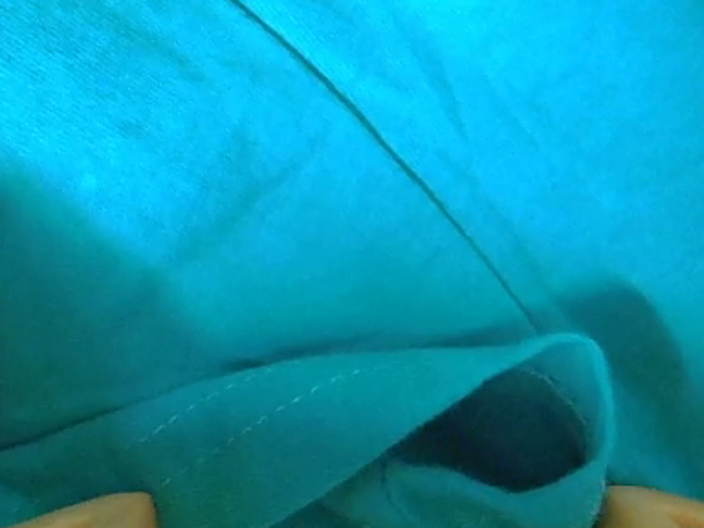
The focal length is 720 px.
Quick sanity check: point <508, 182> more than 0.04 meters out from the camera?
yes
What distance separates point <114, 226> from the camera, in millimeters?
99
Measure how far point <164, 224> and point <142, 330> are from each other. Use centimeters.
1.6
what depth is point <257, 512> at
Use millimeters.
93
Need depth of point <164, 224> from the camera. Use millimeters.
98
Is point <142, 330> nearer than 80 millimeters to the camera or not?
no
